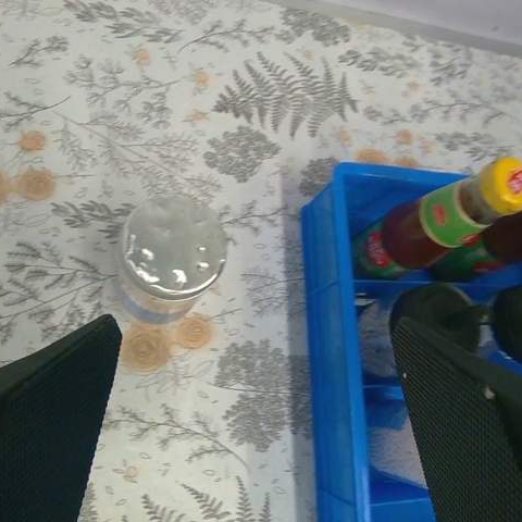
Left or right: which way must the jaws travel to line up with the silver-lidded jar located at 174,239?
Left, judging by the image.
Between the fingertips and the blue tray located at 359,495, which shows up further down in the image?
In the image, the blue tray located at 359,495 appears further down.
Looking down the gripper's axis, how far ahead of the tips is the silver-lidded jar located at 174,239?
8.8 cm forward.
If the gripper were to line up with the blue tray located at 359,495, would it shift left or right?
I'd say right.
